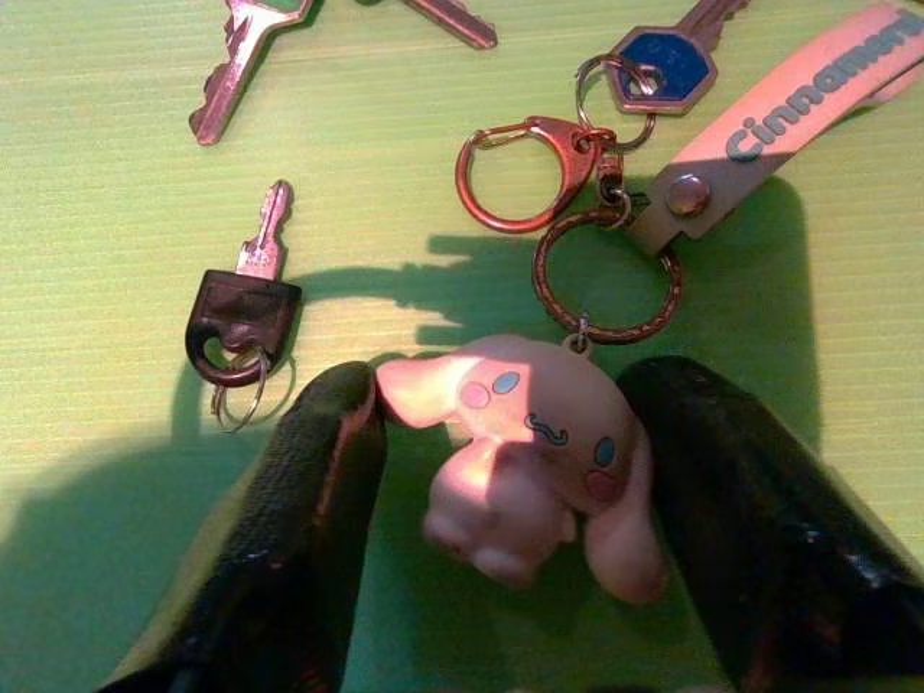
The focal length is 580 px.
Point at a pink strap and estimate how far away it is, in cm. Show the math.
Location: (861, 61)
Endpoints: (750, 91), (795, 152)
Size in the image = √((795 - 750)² + (152 - 91)²) = 76 px
Physical size ≈ 1.3 cm
Depth = focal length · physical size / size in the image = 580 · 1.3 / 76 = 9.9 cm
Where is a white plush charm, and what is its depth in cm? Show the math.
Location: (559, 448)
Endpoints: (431, 503), (648, 449)
Size in the image = √((648 - 431)² + (503 - 449)²) = 224 px
Physical size ≈ 3.5 cm
Depth = focal length · physical size / size in the image = 580 · 3.5 / 224 = 9.1 cm
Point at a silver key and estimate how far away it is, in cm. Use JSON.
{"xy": [249, 29], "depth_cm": 12.3}
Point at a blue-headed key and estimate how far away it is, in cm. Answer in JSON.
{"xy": [672, 54], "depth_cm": 11.4}
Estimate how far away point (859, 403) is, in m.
0.104
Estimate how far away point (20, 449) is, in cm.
11.3
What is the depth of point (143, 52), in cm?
12.7
